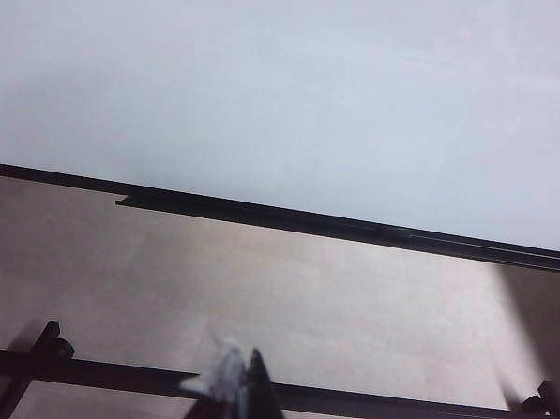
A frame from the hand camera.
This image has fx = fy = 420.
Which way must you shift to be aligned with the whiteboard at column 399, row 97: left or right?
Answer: right
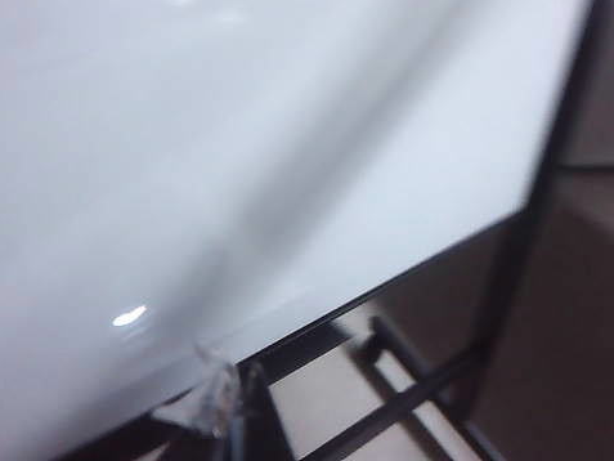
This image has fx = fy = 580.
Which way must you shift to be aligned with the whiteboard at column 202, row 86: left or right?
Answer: left
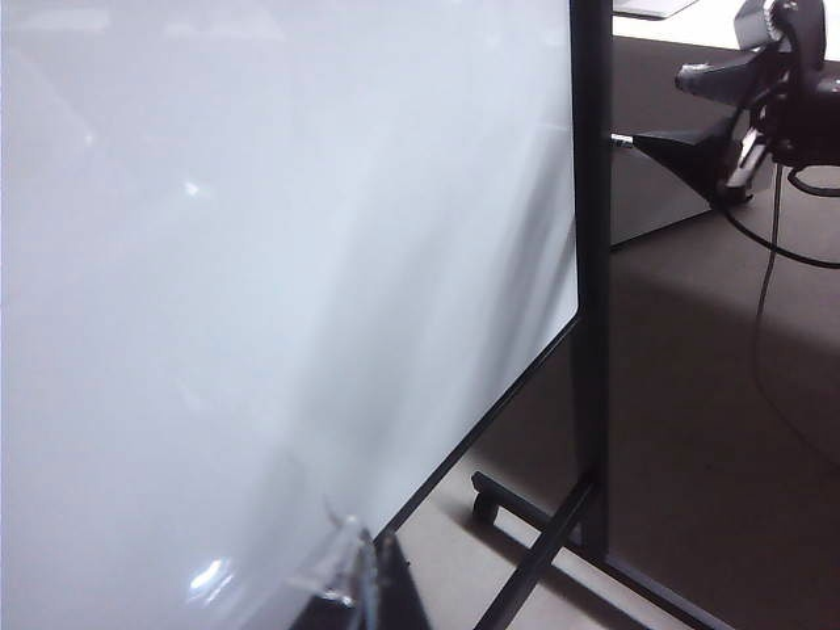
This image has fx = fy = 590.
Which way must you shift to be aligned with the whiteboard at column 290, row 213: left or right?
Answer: left
